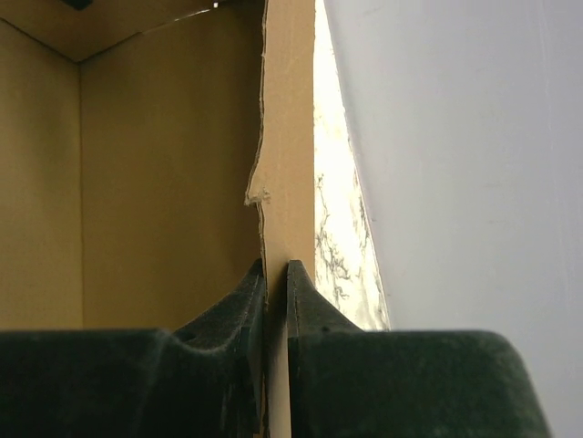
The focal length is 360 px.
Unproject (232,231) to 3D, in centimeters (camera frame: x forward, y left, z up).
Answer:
(18.0, 3.1, -0.5)

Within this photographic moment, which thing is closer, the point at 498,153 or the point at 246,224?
the point at 246,224

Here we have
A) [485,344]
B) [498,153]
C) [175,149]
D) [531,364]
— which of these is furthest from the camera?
[531,364]

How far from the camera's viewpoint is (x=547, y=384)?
0.459m

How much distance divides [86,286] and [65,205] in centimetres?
5.6

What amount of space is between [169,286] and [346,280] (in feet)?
1.074

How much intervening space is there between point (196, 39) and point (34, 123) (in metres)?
0.120

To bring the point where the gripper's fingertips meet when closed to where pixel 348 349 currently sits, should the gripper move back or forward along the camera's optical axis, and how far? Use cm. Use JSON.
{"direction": "back", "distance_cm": 11.6}

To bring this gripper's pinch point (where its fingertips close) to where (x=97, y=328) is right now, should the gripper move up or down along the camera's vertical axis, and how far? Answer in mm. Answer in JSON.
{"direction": "down", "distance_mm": 51}

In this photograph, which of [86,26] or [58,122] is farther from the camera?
[58,122]

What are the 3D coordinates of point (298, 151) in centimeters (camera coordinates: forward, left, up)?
(15.0, -0.2, 3.0)

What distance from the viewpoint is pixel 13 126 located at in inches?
8.45

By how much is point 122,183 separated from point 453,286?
0.450 meters

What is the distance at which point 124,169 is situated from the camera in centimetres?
22.2

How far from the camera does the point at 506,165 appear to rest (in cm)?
41.3

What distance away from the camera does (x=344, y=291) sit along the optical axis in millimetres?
489

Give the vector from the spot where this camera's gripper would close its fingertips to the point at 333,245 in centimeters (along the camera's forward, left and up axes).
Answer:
(32.5, -5.8, -1.3)

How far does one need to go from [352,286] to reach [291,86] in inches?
15.55

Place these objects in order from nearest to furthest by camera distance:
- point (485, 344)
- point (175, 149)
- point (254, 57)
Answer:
point (485, 344), point (254, 57), point (175, 149)

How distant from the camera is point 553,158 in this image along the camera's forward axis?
1.253 ft

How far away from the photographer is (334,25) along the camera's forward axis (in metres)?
0.490

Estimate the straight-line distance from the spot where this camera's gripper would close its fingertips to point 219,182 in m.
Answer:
0.064

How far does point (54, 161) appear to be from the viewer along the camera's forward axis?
0.758 feet

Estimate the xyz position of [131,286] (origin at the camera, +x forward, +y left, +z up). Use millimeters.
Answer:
(217, 99, -40)

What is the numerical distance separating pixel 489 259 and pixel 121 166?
1.441 feet

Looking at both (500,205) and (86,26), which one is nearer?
(86,26)

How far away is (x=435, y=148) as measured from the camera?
1.504 ft
